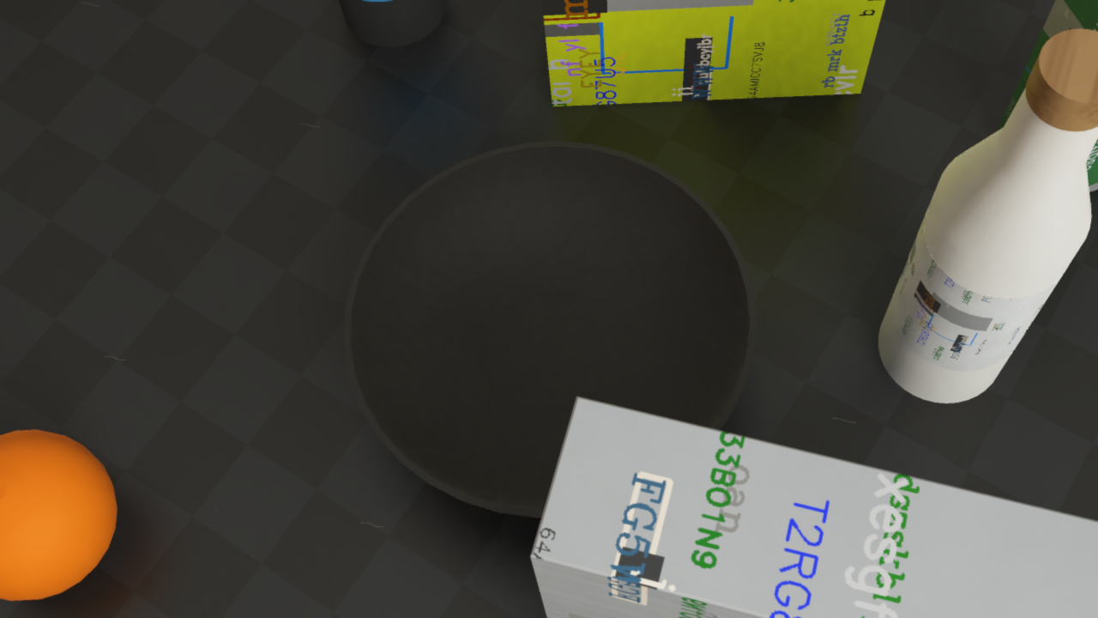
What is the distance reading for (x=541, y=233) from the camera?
67.0cm

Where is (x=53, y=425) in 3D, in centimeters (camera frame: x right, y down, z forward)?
(-24.6, 5.8, 65.6)

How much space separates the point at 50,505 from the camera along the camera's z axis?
22.44 inches

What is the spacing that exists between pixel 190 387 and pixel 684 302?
0.819ft

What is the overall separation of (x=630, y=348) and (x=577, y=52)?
15.4 cm

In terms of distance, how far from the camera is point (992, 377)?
0.618 metres

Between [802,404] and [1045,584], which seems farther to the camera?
[802,404]

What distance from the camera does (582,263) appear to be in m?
0.670

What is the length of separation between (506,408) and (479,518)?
0.056 meters

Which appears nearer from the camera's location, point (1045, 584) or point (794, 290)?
point (1045, 584)

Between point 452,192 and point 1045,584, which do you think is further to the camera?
point 452,192

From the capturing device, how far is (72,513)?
57.5 cm

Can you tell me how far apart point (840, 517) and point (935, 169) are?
33.6 centimetres

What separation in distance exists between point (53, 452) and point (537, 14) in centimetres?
35.4

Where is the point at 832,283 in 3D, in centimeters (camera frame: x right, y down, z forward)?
(14.3, -1.3, 66.5)

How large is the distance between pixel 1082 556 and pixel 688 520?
11.7 centimetres

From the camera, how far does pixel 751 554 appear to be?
1.312ft

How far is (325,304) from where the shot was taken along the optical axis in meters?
0.676

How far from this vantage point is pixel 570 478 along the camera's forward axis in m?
0.414

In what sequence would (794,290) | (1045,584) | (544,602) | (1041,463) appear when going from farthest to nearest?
1. (794,290)
2. (1041,463)
3. (544,602)
4. (1045,584)

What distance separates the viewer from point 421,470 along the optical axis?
22.72 inches

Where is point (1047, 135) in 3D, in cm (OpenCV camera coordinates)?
(17.2, -6.0, 45.4)

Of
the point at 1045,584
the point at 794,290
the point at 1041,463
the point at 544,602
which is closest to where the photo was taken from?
the point at 1045,584
